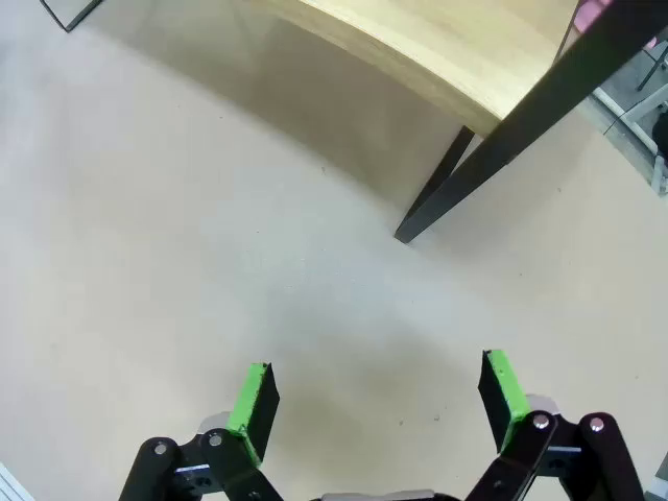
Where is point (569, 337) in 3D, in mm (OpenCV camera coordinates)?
(170, 53, 228)

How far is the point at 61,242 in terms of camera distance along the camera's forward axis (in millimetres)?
230

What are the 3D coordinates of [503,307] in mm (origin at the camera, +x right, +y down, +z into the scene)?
(114, 29, 229)

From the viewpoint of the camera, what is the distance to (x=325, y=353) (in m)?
0.225

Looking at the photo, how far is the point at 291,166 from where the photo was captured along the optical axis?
237mm

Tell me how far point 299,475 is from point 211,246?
15.6cm

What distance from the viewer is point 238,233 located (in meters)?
0.232

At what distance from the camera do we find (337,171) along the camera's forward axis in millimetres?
237

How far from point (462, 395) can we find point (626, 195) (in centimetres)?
21.1

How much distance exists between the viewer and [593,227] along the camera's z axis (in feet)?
0.774

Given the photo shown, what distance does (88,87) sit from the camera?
245 millimetres

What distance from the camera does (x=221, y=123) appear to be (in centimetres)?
24.1

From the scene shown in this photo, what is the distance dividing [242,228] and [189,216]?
0.121 ft

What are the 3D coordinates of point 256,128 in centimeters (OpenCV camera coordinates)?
(-4.7, -8.9, 24.0)

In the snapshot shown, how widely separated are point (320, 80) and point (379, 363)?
191 mm

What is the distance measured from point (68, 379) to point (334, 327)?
19.5cm

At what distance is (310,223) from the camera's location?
23.3cm

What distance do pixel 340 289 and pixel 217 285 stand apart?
0.076 metres
